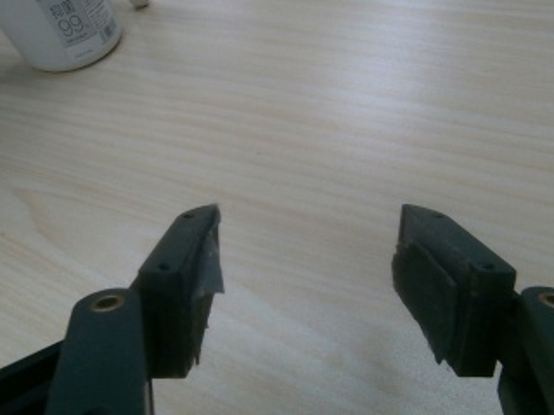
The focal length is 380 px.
[INFO] point (187, 26) distance from viewpoint: 27 centimeters
[INFO] point (44, 272) distance from viewpoint: 16 centimeters
[INFO] point (26, 83) distance from viewpoint: 25 centimeters
[INFO] point (331, 156) distance from viewpoint: 19 centimeters
[INFO] point (156, 104) distance from viewpoint: 22 centimeters
[INFO] point (452, 393) distance from viewpoint: 12 centimeters
